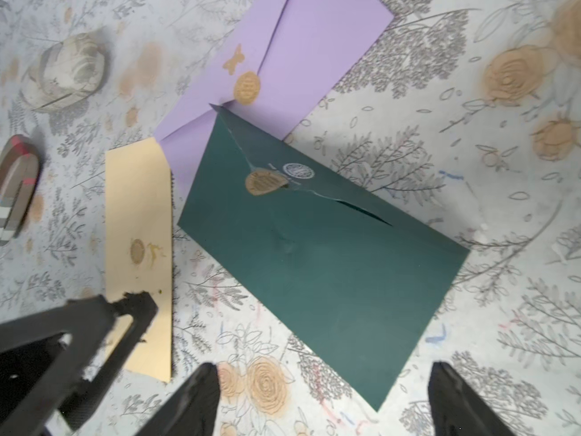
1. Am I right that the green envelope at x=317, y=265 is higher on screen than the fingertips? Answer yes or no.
Yes.
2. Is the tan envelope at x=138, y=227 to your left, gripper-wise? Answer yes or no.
yes
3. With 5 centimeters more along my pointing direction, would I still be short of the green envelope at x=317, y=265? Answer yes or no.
yes
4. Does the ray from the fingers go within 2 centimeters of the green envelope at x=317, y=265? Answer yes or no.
no
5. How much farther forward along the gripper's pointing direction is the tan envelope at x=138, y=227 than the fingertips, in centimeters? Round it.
Roughly 20 centimeters.
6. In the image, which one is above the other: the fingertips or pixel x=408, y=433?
The fingertips.
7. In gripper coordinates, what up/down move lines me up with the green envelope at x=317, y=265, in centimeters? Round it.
Down 4 centimeters.
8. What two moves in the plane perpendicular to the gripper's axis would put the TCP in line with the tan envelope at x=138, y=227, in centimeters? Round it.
Left 19 centimeters, down 7 centimeters.
